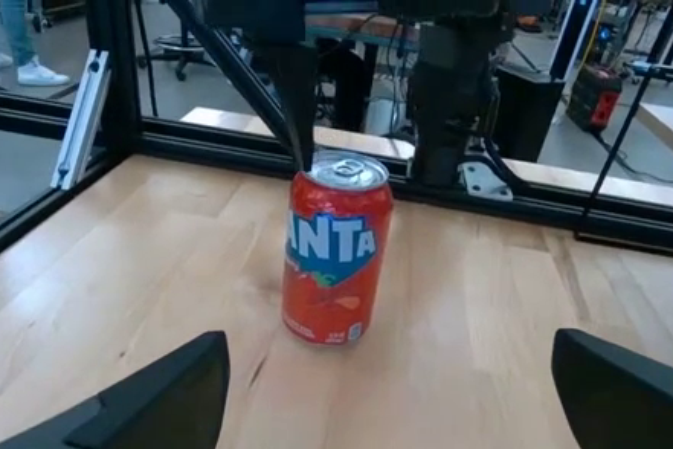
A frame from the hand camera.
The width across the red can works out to 6.0 centimetres.
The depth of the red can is 28.4 centimetres.
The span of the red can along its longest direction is 12.6 centimetres.
